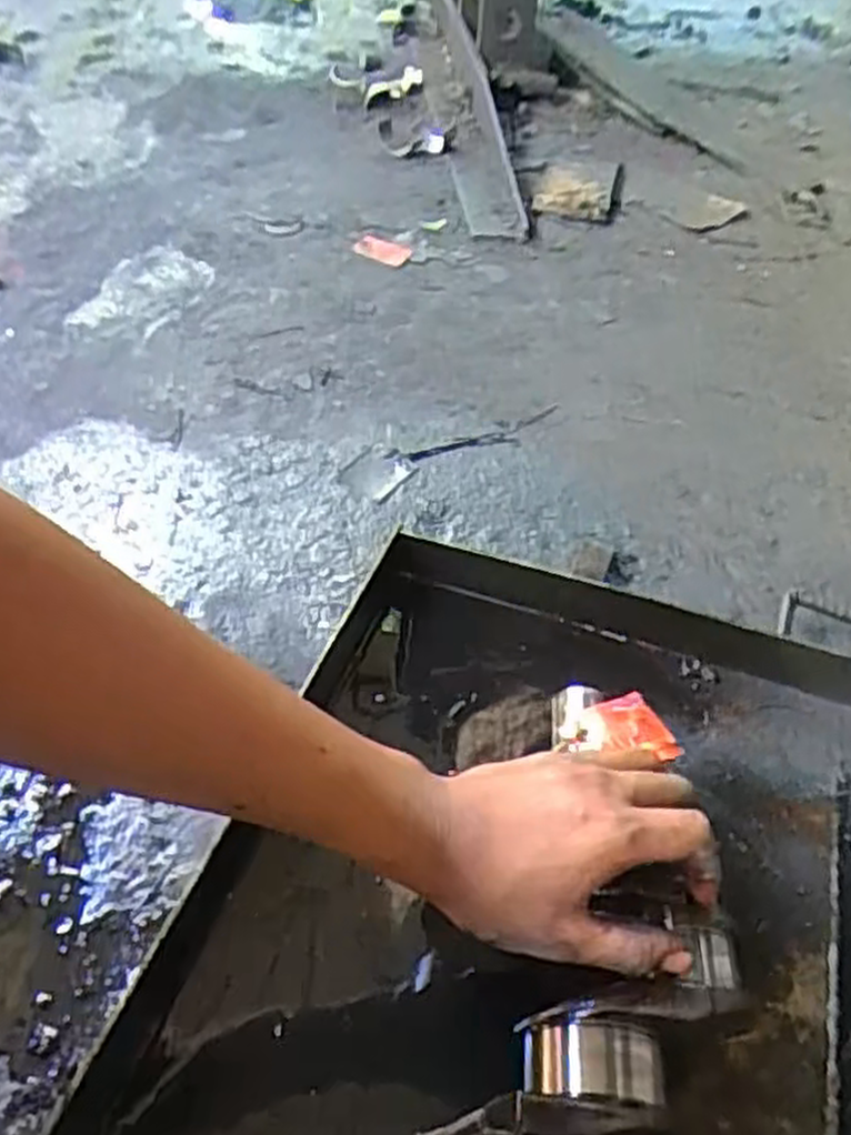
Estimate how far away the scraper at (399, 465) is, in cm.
82.9
